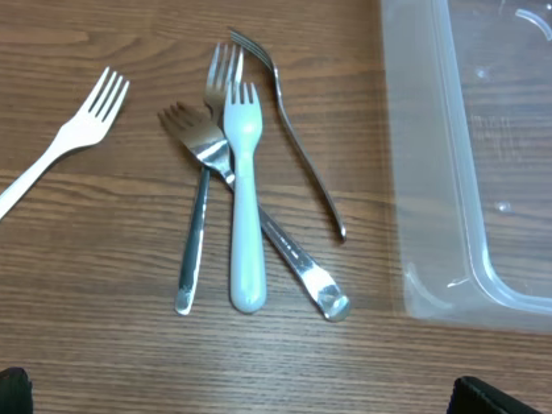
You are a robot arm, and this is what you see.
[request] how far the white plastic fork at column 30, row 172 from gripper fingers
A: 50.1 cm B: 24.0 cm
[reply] B
